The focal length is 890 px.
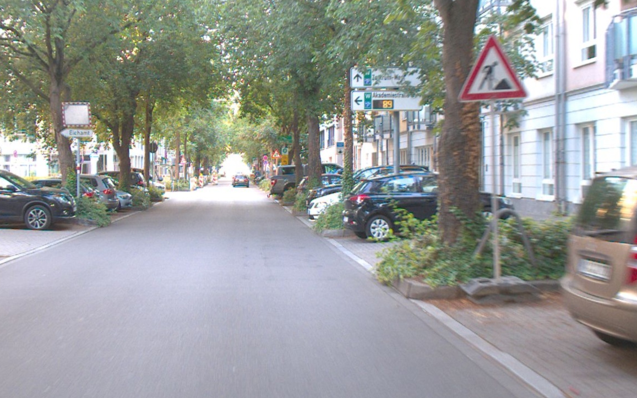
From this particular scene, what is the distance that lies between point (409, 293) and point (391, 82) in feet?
38.6

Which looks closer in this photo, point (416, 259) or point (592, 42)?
point (416, 259)

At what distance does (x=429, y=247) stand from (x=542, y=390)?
5.85m

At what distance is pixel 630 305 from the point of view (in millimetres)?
6736

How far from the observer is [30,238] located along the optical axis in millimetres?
21937

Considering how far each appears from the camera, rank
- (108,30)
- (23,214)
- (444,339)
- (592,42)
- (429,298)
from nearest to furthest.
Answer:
1. (444,339)
2. (429,298)
3. (592,42)
4. (23,214)
5. (108,30)

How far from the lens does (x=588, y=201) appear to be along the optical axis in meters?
7.76

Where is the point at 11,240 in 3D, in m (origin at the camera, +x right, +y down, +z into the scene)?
(-7.41, 0.97, 21.02)

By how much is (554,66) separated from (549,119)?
1.51 m

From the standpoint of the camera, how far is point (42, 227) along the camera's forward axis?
2511 cm

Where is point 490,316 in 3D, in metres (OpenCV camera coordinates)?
(1.84, 1.21, 9.75)

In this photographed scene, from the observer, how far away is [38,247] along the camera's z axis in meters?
19.4

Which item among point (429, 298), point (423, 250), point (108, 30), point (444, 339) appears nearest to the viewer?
point (444, 339)

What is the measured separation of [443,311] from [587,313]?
2.81 m

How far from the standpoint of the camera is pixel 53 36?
1054 inches

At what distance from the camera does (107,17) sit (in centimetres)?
2662

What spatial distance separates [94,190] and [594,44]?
17.0m

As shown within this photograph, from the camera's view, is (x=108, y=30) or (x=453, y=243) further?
(x=108, y=30)

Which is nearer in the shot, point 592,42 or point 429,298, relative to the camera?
point 429,298

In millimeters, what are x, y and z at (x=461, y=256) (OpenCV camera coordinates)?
(1813, 703, 11505)

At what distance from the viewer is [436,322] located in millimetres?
9460

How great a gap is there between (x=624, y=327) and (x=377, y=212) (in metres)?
13.7

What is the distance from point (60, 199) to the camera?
25.2 m
